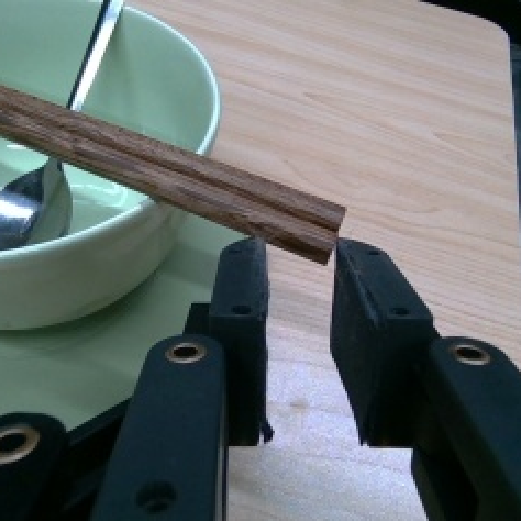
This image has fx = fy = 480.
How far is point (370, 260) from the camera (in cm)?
9.5
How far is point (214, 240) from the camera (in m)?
0.189
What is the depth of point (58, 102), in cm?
18.2
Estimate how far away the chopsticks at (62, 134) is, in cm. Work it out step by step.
Real span ≈ 1.1 cm
Edges: (54, 156), (72, 111)
Apparent span = √((72 - 54)² + (156 - 111)²) = 48 px
Depth = focal length · real span / apparent span = 480 · 1.1 / 48 = 11.0 cm
